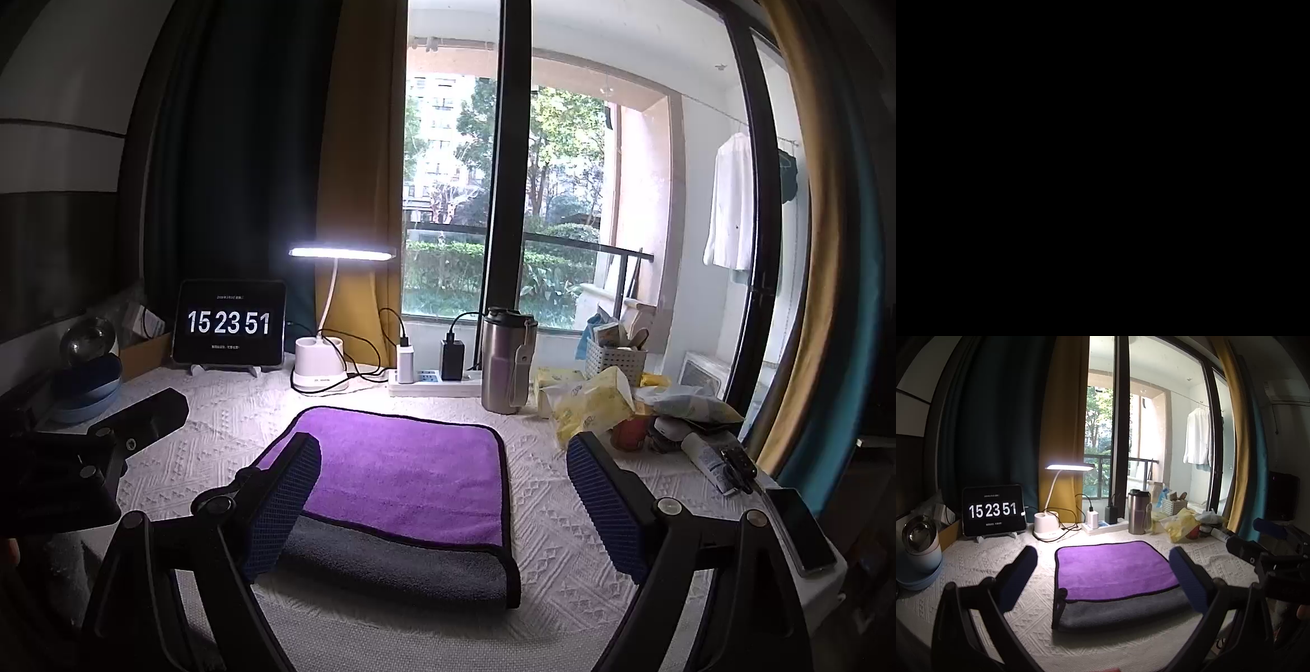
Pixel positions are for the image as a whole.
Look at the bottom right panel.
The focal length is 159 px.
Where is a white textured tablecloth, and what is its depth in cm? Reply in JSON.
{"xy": [981, 566], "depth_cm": 29.7}
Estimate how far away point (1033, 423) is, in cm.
48.8
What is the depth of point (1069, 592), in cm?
27.8
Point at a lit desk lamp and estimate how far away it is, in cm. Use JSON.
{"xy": [1049, 522], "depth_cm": 54.1}
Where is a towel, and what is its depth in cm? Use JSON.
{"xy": [1113, 571], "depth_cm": 36.0}
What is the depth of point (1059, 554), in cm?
42.0
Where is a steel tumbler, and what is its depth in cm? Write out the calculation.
Position in the image: (1138, 512)
Opposite edges: (1128, 512), (1151, 512)
Span in pixels = 1151 − 1128 = 23 px
Actual span ≈ 8.5 cm
Depth = focal length × actual span / span in pixels = 159 × 8.5 / 23 = 58.8 cm
